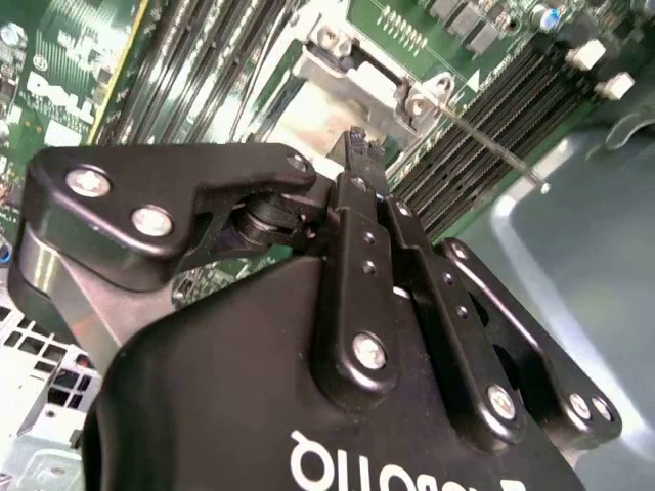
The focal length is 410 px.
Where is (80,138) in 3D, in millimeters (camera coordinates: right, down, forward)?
(-109, -47, 179)

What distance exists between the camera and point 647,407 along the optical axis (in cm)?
11.7

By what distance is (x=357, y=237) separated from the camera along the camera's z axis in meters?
0.097

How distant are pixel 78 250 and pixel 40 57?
0.135 metres

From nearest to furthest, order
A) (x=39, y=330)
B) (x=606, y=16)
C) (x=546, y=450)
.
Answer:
(x=546, y=450) → (x=606, y=16) → (x=39, y=330)

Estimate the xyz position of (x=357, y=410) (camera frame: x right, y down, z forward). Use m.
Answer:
(0.005, 0.027, 0.066)

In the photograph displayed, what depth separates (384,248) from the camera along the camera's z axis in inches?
3.92

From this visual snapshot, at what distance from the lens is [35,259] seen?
0.073m

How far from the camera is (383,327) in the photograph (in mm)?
75

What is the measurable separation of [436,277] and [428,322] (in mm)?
13

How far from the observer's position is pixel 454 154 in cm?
18.7

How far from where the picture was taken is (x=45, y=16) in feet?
0.491

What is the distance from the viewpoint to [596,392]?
0.097 metres

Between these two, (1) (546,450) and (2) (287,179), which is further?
(2) (287,179)

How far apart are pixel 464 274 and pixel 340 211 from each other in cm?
4.2

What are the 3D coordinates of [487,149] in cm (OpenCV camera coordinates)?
(7.5, -4.3, 18.6)

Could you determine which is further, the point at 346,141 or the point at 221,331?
the point at 346,141

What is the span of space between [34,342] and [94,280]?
0.744 feet

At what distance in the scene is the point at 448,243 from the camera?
0.129 meters

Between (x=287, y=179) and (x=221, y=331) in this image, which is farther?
(x=287, y=179)

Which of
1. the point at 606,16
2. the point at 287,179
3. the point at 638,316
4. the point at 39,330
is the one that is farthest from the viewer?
the point at 39,330

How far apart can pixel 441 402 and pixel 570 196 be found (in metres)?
0.138

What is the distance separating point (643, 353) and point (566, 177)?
0.086 meters
